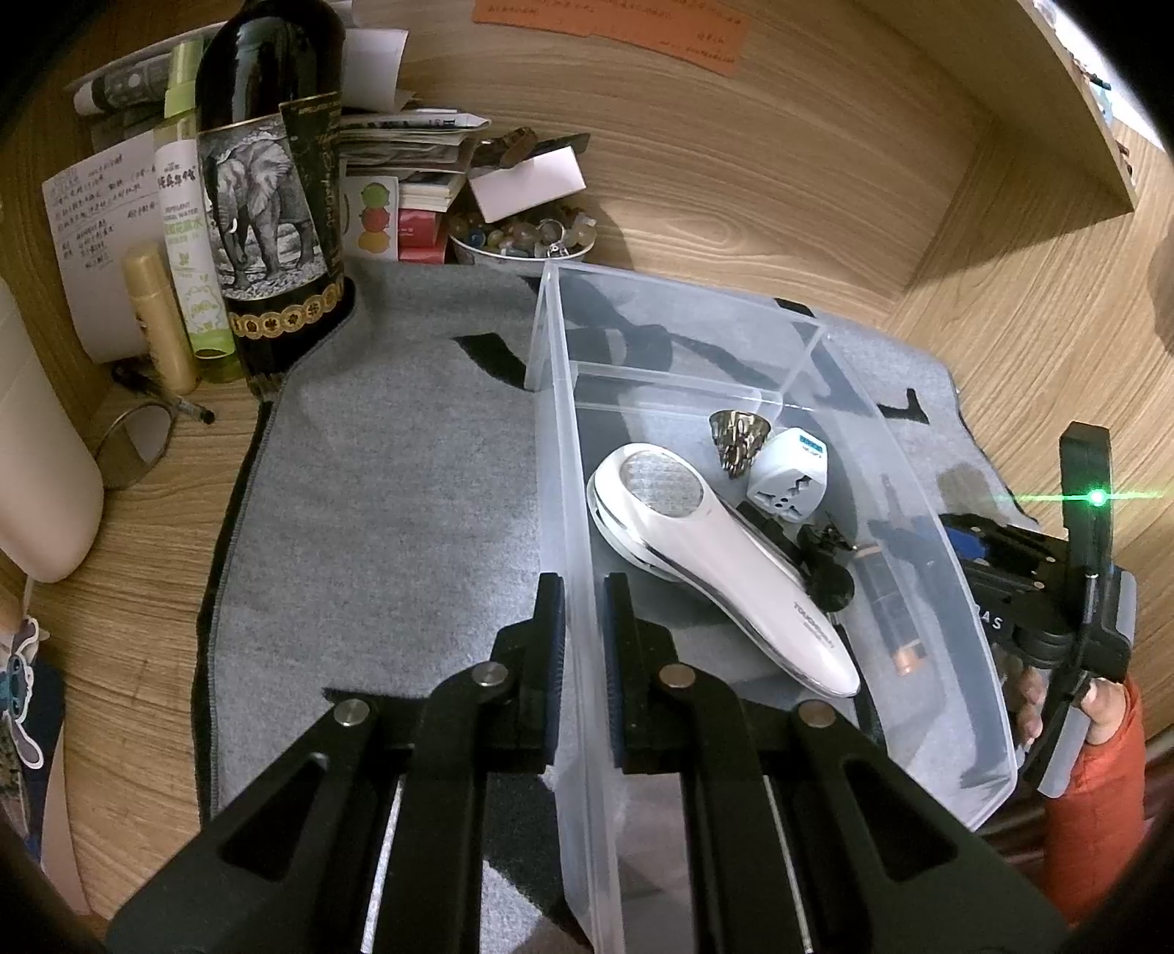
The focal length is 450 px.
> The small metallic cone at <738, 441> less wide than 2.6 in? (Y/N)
Y
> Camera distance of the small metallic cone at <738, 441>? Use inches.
8.8 in
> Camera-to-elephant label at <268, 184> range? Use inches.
4.7 in
